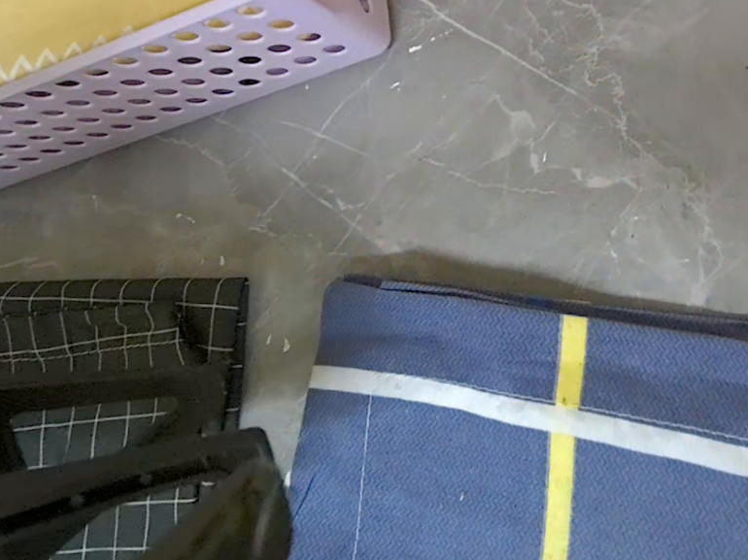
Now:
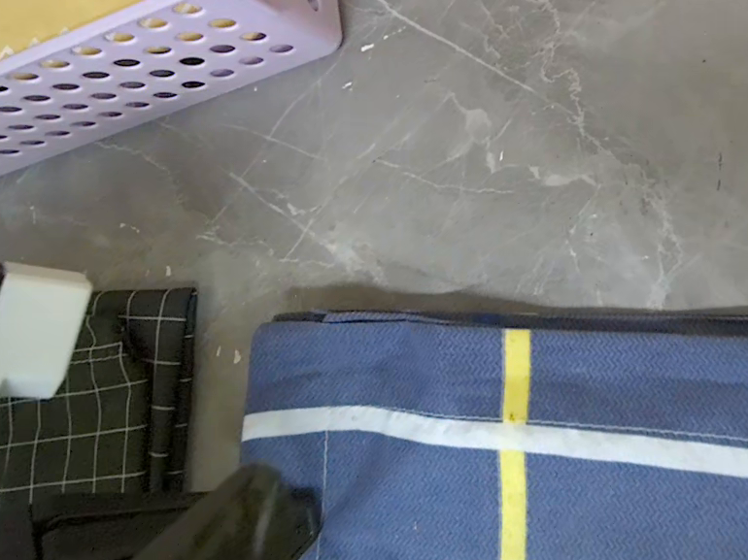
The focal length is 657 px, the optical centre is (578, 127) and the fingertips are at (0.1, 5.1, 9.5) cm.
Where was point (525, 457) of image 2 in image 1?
[574, 442]
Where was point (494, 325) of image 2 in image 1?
[551, 310]
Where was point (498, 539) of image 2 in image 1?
[543, 518]
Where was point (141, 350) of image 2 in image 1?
[196, 336]
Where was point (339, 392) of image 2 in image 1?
[387, 358]
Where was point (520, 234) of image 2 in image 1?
[562, 234]
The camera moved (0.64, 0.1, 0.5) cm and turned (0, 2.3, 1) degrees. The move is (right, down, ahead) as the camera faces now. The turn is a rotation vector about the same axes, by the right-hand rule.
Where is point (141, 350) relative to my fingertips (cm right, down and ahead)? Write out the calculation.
Match in image 1: (196, 336)
Lens distortion: small
Without the rotation = (196, 336) rotated by (0, -2.3, -1) degrees = (164, 348)
Parallax in x = 164 − 141 = 23 px
Pixels from centre = 164 − 578 = -414 px
Depth = (focal length × move right − pixels from centre × move ahead) ÷ parallax = (657 × 0.64 − (-414) × 0.5) ÷ 23 = (420.48 − (-207)) ÷ 23 = 627.48 ÷ 23 = 27.3 cm
Right of the camera ≈ -18.3 cm
Down from the camera ≈ 8.7 cm
Offset = (right, down, depth) − fingertips = (-18.3, 8.7, 27.3) − (0.1, 5.1, 9.5) = (-18.4, 3.6, 17.8) cm
Is that point where the fingertips would close? no
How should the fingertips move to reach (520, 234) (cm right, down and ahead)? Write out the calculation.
Match in image 1: (562, 234)
Lens distortion: small
Without the rotation = (562, 234) rotated by (0, -2.3, -1) degrees = (537, 235)
Parallax in x = 537 − 520 = 17 px
Pixels from centre = 537 − 578 = -41 px
Depth = (focal length × move right − pixels from centre × move ahead) ÷ parallax = (657 × 0.64 − (-41) × 0.5) ÷ 17 = (420.48 − (-20.5)) ÷ 17 = 440.98 ÷ 17 = 25.9 cm
Right of the camera ≈ -2.3 cm
Down from the camera ≈ 3.9 cm
Offset = (right, down, depth) − fingertips = (-2.3, 3.9, 25.9) − (0.1, 5.1, 9.5) = (-2.4, -1.2, 16.4) cm
Is that point where the fingertips would close? no
